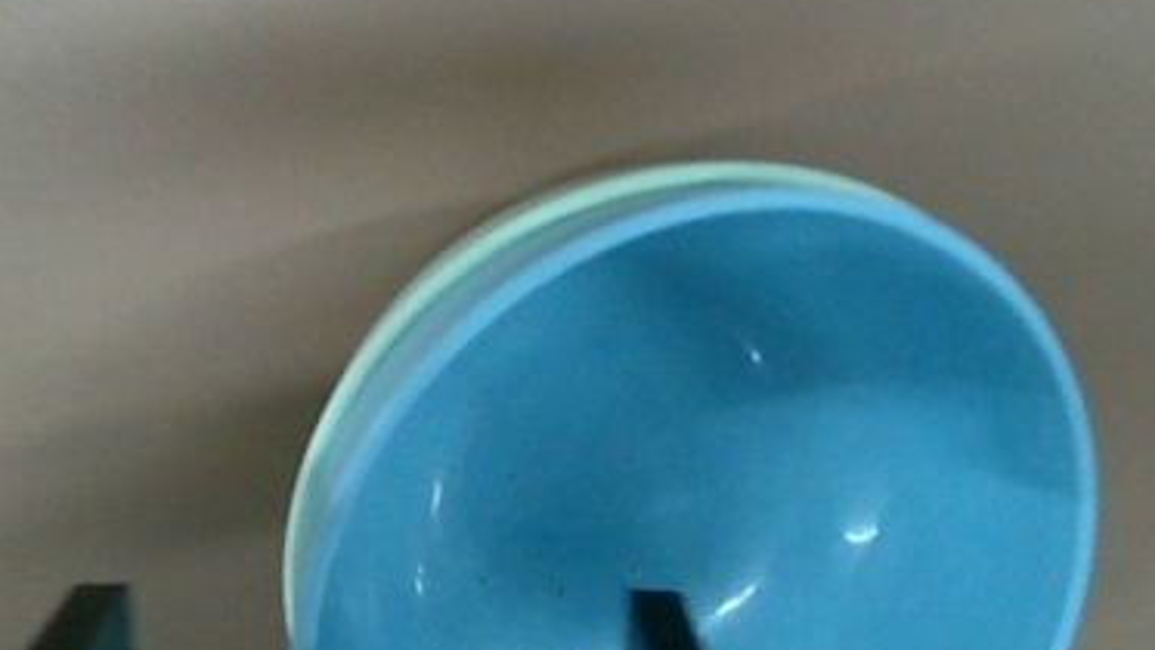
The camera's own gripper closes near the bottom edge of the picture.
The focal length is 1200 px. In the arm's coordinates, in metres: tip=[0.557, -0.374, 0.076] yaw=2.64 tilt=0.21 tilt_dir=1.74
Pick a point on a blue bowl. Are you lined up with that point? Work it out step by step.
Blue bowl: at (754, 515)
Where the gripper would land: (355, 459)
Error right in the picture ~ 0.077 m
Error up in the picture ~ -0.020 m
Picture right, in the arm's axes = (cos(yaw), sin(yaw)) = (cos(2.64), sin(2.64)) = (-0.877, 0.481)
Picture up, in the arm's axes = (-sin(yaw), cos(yaw)) = (-0.481, -0.877)
Move = error right * picture right + error up * picture up = 0.077 * (-0.877, 0.481) + (-0.020) * (-0.481, -0.877) = (-0.058, 0.055) m
Goal = tip + move = (0.557, -0.374) + (-0.058, 0.055) = (0.499, -0.319) m
Length of the move = sqrt((-0.058)**2 + 0.055**2) = 0.080 m
Lined up (within 0.02 m)? 0.080 >= 0.02, so no
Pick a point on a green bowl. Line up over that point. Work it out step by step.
Green bowl: at (345, 397)
Where the gripper would land: (355, 459)
Error right in the picture ~ -0.003 m
Error up in the picture ~ 0.021 m
Picture right, in the arm's axes = (cos(yaw), sin(yaw)) = (cos(2.64), sin(2.64)) = (-0.877, 0.481)
Picture up, in the arm's axes = (-sin(yaw), cos(yaw)) = (-0.481, -0.877)
Move = error right * picture right + error up * picture up = -0.003 * (-0.877, 0.481) + 0.021 * (-0.481, -0.877) = (-0.007, -0.020) m
Goal = tip + move = (0.557, -0.374) + (-0.007, -0.020) = (0.550, -0.394) m
Length of the move = sqrt((-0.007)**2 + (-0.020)**2) = 0.021 m
Lined up before the move (within 0.02 m)? 0.021 >= 0.02, so no
